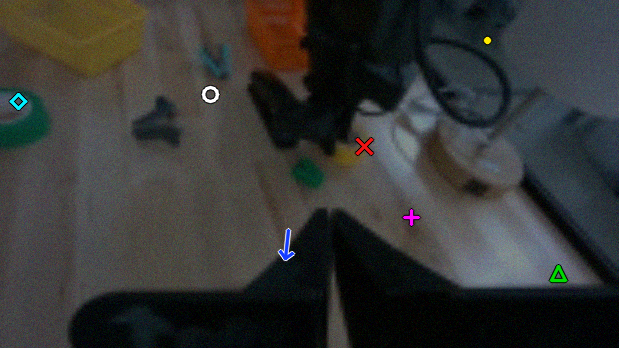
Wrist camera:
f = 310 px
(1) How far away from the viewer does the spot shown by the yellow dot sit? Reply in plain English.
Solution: Seen from the camera, the spot shown by the yellow dot lies at a depth of 125.4 inches.
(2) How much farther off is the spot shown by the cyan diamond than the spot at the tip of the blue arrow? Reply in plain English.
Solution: The camera's distance to the spot shown by the cyan diamond is greater than its distance to the spot at the tip of the blue arrow by 9.6 inches.
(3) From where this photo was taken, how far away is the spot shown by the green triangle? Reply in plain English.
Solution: The estimated depth of the spot shown by the green triangle from the camera is 16.1 inches.
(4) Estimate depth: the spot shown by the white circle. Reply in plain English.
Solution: The camera depth at the spot shown by the white circle is 16.9 inches.
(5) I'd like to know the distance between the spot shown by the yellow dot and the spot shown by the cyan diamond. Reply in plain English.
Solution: distance from the spot shown by the yellow dot to the spot shown by the cyan diamond is roughly 149.7 inches
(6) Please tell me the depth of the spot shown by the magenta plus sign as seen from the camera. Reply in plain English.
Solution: Looking through the camera, the spot shown by the magenta plus sign is about 15.5 inches away.
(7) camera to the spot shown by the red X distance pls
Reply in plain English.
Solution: Measured from the camera, the spot shown by the red X is 15.8 inches away.
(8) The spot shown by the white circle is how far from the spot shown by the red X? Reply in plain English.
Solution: The distance separating the spot shown by the red X and the spot shown by the white circle is roughly 8.7 inches.
